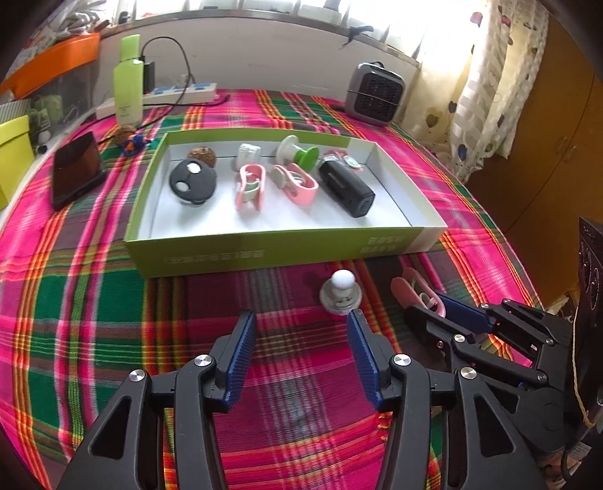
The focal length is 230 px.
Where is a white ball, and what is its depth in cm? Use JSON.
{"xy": [341, 295], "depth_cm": 13.3}
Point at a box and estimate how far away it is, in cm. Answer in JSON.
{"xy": [264, 254], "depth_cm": 13.9}
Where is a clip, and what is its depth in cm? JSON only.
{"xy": [405, 288], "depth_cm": 15.3}
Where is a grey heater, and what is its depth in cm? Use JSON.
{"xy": [375, 95], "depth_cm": 37.1}
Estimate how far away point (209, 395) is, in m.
0.063
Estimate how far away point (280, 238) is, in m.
0.130
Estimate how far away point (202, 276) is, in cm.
13.9
